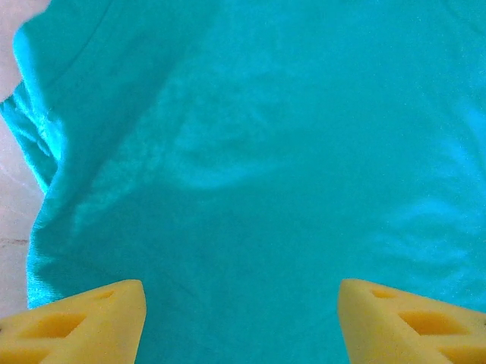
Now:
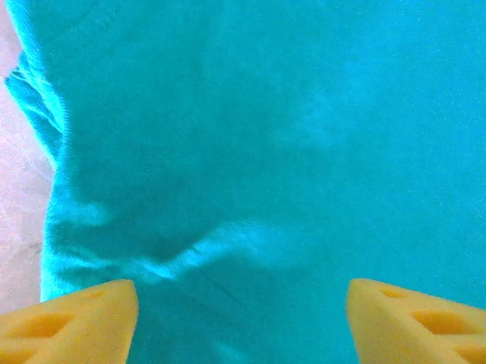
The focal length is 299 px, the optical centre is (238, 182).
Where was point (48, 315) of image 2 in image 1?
on the gripper
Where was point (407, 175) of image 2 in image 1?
[335, 189]
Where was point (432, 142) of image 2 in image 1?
[356, 162]
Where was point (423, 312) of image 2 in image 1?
on the gripper
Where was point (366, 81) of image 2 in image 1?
[301, 110]
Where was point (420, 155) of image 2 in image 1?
[346, 173]
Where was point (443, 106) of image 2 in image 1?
[366, 133]
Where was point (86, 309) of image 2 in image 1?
on the gripper
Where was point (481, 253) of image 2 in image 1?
[397, 257]
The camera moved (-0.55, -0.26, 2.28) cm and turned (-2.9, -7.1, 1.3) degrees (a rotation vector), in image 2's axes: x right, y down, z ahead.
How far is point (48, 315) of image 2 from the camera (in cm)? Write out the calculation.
Same point in image 1: it moves with the camera, so can't triangulate
Estimated depth ~ 7.0 cm
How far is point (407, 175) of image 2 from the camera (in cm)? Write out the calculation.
Same point in image 1: (335, 189)
Lens distortion: small
With the camera's turn undone = (335, 189) rotated by (2.9, 7.1, -1.3) degrees = (378, 171)
Shift in x = 378 - 407 = -29 px
Pixels from centre = 378 - 238 = 140 px
Depth = (focal length * move right - pixels from centre * move ahead) / shift = (299 * (-0.55) - 140 * 2.28) / (-29) = (-164.45 - 319.2) / (-29) = -483.65 / (-29) = 16.7 cm
